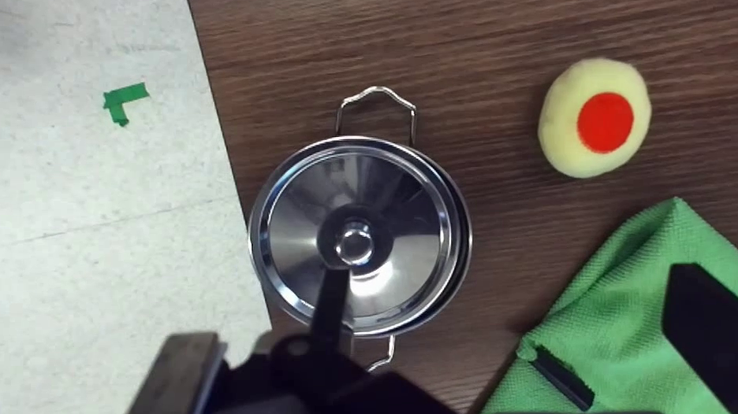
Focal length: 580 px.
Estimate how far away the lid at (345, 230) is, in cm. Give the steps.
True size ≈ 9.3 cm
Opposite edges: (254, 206), (458, 261)
Apparent size = √((458 - 254)² + (261 - 206)²) = 211 px
Depth = focal length × true size / apparent size = 580 × 9.3 / 211 = 25.6 cm
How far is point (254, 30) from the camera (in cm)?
26.7
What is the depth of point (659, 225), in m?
0.273
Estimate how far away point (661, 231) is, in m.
0.268
